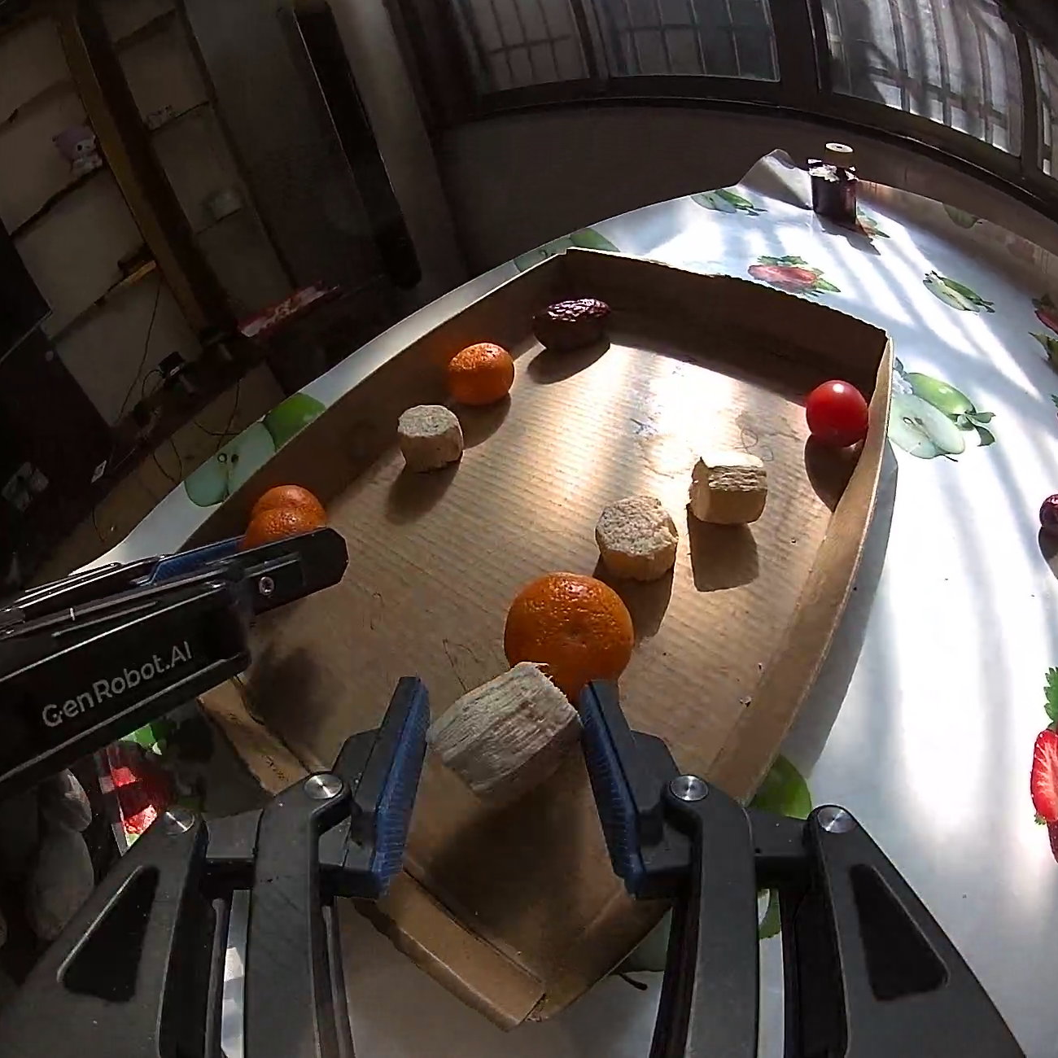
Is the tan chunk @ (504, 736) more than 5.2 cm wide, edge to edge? nope
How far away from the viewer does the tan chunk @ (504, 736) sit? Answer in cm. 11 cm
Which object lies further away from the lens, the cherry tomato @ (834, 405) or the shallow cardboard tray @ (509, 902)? the cherry tomato
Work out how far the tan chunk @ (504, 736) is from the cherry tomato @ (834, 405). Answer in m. 0.18 m
